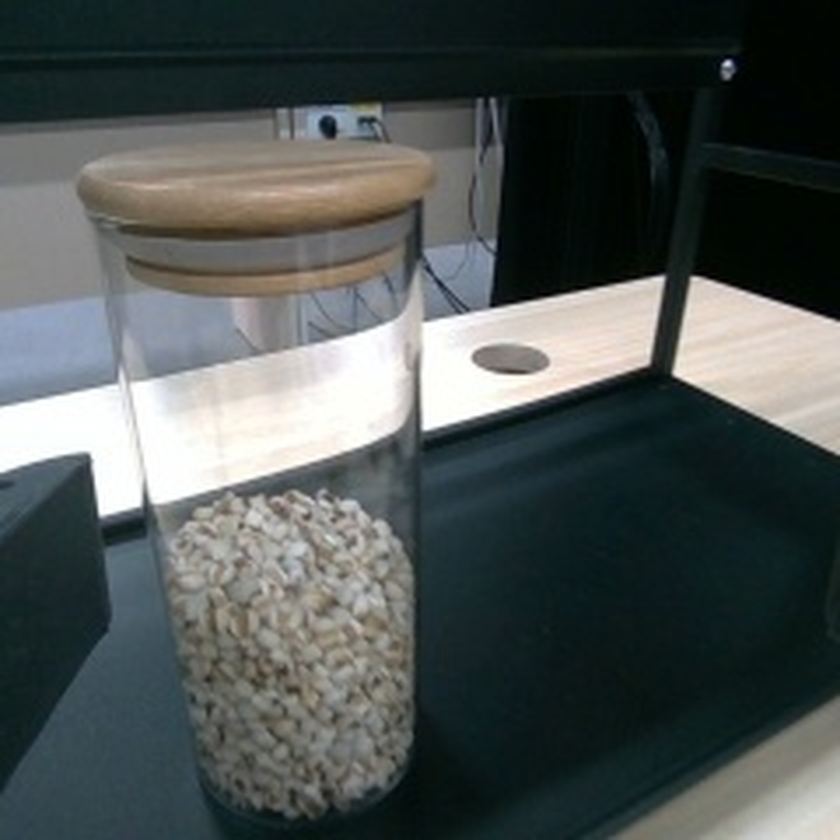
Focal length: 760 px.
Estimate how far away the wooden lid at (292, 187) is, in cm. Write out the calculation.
Actual size ≈ 6.3 cm
Opposite edges: (82, 198), (432, 180)
Size in pixels = sqrt((432 - 82)^2 + (198 - 180)^2) = 350 px
Depth = focal length * actual size / size in pixels = 760 * 6.3 / 350 = 13.7 cm
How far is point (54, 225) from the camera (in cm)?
166.9
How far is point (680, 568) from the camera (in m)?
0.296
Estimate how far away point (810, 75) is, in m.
1.001
